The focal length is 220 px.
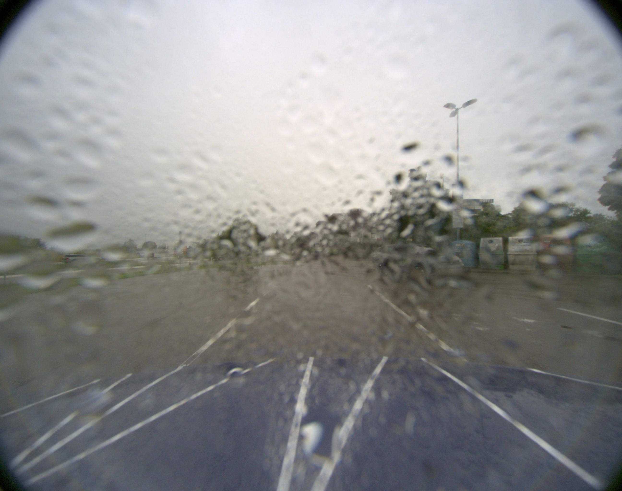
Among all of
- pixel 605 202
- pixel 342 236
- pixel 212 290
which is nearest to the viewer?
pixel 212 290

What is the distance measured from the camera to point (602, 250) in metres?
8.86

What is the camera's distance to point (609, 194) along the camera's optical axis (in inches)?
463

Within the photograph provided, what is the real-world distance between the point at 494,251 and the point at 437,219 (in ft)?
14.6

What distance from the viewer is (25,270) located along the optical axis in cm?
2297

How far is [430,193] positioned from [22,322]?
20344mm

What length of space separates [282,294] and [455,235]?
4204cm

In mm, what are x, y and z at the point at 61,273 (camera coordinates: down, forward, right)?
(2629, 22543, -25885)

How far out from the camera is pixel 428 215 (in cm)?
1508

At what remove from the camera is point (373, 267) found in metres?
11.9

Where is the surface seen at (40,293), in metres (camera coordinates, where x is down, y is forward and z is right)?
(1.70, 8.15, -10.13)

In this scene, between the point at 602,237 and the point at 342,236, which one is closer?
the point at 602,237

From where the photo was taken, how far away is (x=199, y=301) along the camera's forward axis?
7024 millimetres

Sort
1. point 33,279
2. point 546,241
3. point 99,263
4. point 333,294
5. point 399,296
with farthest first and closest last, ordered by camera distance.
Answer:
point 99,263 → point 33,279 → point 546,241 → point 333,294 → point 399,296

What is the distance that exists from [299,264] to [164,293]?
13.4 metres

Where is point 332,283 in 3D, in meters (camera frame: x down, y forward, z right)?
(1.61, 9.88, 0.92)

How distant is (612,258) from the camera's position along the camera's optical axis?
842 centimetres

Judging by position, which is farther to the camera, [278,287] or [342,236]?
[342,236]

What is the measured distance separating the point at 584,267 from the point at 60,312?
18603 millimetres

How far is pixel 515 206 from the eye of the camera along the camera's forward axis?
147 feet

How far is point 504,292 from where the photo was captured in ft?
35.8

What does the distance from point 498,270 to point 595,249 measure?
327cm

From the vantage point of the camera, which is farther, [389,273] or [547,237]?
[547,237]
